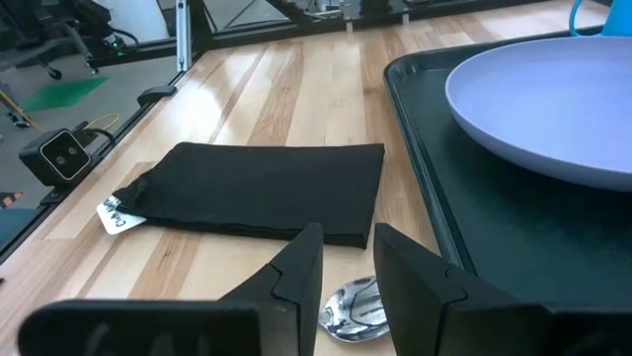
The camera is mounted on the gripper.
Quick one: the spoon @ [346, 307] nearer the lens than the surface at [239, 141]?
Yes
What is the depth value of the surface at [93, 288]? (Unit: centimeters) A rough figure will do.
Around 24 centimeters
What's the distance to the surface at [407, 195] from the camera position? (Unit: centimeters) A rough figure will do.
Around 26 centimeters
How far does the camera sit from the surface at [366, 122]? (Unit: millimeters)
Around 363 millimeters
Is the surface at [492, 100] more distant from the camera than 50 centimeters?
No
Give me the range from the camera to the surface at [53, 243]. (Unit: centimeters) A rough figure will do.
Around 28 centimeters
